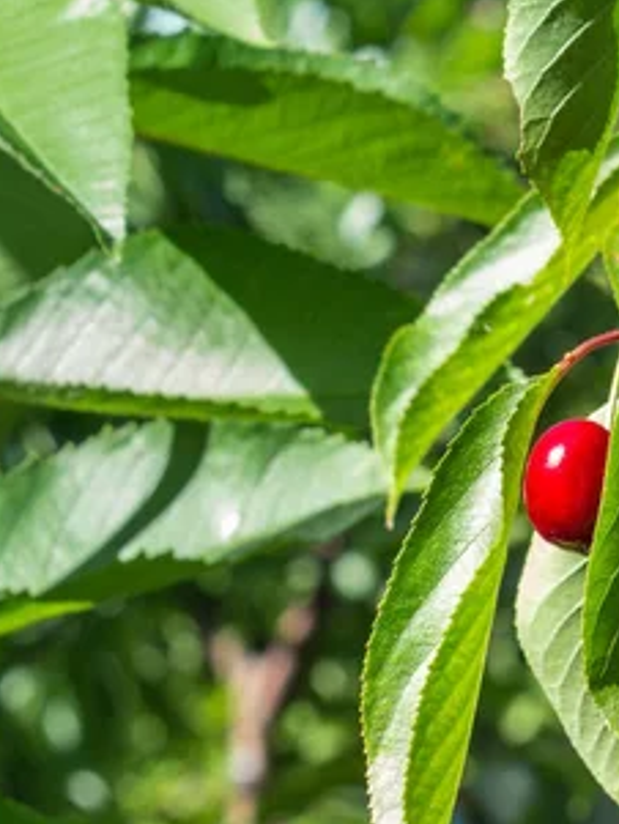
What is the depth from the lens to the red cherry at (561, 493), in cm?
81.2
